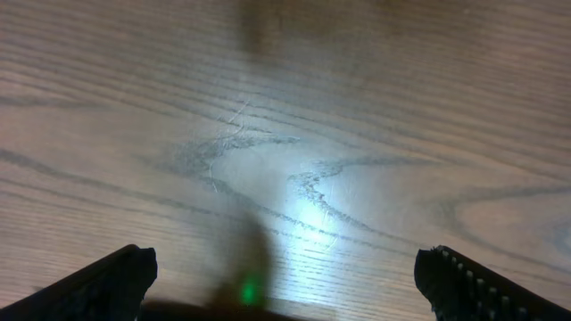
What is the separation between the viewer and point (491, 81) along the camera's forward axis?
18.9cm

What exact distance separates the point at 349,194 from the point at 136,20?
0.622 ft

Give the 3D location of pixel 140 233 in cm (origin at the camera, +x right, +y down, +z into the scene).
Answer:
(-12.8, 6.3, 25.1)

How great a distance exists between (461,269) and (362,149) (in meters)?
0.137

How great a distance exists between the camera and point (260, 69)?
0.191m

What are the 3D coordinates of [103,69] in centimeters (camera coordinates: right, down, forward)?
(-12.5, -6.2, 19.4)

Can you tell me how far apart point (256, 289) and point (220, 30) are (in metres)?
0.223

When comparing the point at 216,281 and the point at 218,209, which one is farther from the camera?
the point at 216,281

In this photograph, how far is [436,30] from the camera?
17.8 centimetres

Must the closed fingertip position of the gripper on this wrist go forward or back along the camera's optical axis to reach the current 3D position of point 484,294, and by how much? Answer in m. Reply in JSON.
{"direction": "back", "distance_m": 0.024}

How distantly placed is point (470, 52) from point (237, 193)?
0.189 meters

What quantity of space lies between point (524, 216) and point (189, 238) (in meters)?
0.276

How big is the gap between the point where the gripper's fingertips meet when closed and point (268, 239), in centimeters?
15.7

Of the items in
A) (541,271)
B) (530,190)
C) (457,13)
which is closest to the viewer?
(457,13)

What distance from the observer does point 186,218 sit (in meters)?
0.242

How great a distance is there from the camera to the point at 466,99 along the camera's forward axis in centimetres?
19.4

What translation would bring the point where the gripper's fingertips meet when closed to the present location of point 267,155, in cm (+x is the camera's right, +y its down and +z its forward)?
(-1.4, -3.8, 12.1)

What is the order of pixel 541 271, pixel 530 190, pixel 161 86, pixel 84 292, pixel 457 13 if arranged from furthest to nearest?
pixel 541 271
pixel 530 190
pixel 161 86
pixel 457 13
pixel 84 292

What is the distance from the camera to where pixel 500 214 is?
0.229m

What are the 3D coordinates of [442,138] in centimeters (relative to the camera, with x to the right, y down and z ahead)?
(11.0, -1.6, 20.6)

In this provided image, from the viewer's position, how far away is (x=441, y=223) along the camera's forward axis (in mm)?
235

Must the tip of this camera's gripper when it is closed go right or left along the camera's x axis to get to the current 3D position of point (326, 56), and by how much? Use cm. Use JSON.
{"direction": "right", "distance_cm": 2.6}

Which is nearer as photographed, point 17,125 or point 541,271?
point 17,125

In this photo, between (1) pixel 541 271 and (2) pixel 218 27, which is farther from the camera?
(1) pixel 541 271

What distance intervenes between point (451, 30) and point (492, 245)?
0.180 m

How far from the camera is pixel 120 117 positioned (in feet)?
0.682

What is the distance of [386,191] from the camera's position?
0.225 metres
